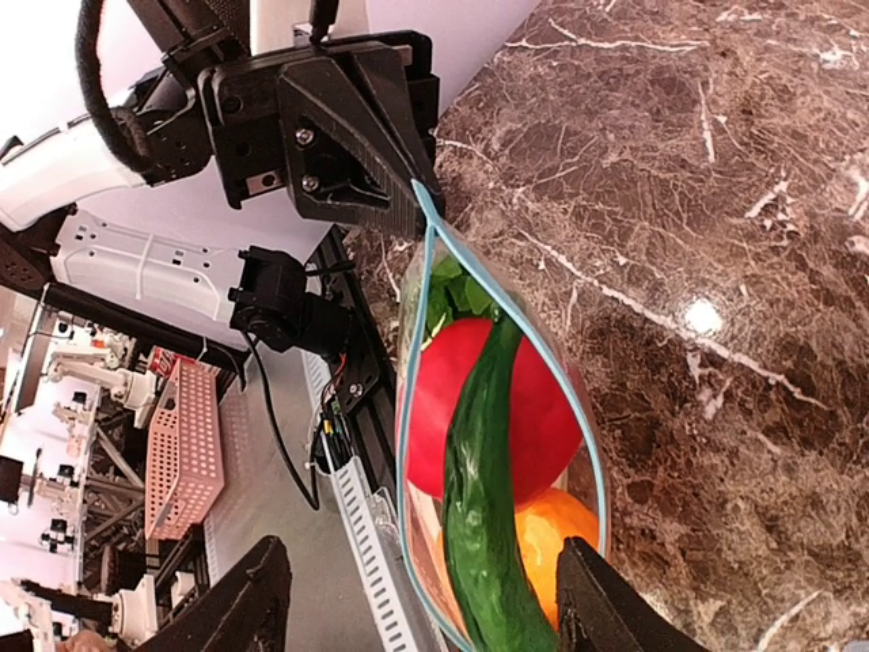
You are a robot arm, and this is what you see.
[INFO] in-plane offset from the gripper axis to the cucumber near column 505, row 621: 2.6 centimetres right / 4.8 centimetres down
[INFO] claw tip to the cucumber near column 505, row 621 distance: 5.5 centimetres
